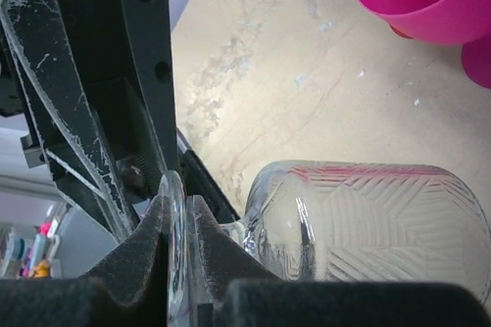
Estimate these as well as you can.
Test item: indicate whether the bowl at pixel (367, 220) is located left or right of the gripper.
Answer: right
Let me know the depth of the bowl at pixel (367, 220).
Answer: about 0.143 m
